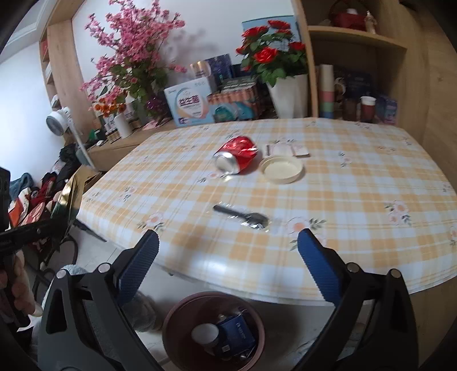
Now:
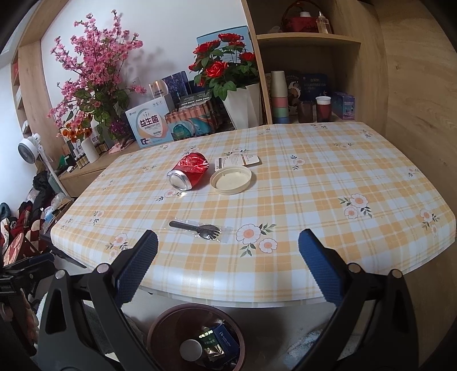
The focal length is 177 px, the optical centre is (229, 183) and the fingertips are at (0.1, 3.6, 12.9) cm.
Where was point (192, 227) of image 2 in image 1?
[239, 214]
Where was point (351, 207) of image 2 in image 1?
[393, 213]
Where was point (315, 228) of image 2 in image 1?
[361, 229]
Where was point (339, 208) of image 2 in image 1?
[384, 212]
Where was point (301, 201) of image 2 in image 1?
[350, 200]
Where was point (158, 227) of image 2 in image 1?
[200, 210]
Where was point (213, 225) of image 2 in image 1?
[262, 213]
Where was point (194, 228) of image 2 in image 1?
[241, 215]
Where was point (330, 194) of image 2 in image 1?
[376, 197]
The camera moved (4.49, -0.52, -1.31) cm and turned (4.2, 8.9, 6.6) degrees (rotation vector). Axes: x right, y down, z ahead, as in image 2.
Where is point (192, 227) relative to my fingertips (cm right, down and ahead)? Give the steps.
In image 1: (239, 214)
Lens distortion: too large to triangulate
Depth by eye ≈ 30.7 cm
Right of the camera ≈ -6.7 cm
Down from the camera ≈ 8.1 cm
Offset = (right, down, depth) - fingertips = (-6.7, 8.1, 30.7) - (0.1, 3.6, 12.9) = (-6.8, 4.5, 17.8) cm
Would the fingertips close on that exact spot? no
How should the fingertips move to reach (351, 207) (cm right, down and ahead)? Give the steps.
In image 1: (393, 213)
Lens distortion: too large to triangulate
Depth by eye ≈ 25.5 cm
Right of the camera ≈ 21.6 cm
Down from the camera ≈ 4.4 cm
Offset = (right, down, depth) - fingertips = (21.6, 4.4, 25.5) - (0.1, 3.6, 12.9) = (21.5, 0.8, 12.6) cm
Would the fingertips close on that exact spot? no
